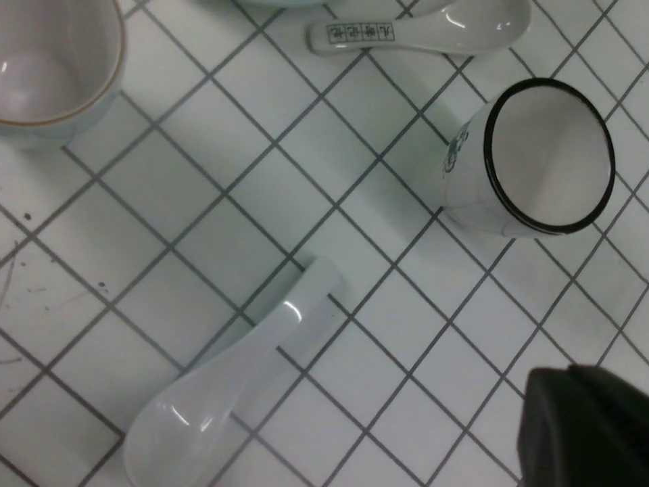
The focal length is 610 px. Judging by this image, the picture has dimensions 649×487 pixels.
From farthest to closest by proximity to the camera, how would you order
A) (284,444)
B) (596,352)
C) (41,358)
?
(596,352)
(284,444)
(41,358)

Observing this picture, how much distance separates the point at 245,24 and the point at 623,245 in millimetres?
285

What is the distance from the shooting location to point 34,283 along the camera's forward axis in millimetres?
292

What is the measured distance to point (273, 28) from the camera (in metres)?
0.348

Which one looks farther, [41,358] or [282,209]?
[282,209]

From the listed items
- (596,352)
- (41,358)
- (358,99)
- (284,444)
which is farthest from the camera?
(596,352)

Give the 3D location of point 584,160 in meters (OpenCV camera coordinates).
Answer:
(0.137, -0.044, 0.321)

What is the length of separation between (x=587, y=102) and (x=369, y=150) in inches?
4.69

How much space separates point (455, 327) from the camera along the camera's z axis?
1.190 ft

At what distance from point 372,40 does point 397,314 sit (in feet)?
0.524

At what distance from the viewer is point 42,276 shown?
29.4 cm

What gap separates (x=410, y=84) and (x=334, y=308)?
14.5 cm

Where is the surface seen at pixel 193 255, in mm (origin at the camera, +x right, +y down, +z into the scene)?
(-68, 6, 318)

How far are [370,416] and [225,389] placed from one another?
0.085 m

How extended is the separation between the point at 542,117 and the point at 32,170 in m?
0.257

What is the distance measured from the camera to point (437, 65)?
382 mm

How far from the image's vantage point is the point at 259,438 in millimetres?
317

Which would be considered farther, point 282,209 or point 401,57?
point 401,57

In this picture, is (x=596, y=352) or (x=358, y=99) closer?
(x=358, y=99)

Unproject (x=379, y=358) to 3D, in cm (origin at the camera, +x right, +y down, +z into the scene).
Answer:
(3.1, 6.5, 34.4)

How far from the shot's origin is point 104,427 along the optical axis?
0.294m

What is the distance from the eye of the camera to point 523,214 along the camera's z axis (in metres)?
0.293

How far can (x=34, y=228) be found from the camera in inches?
11.63
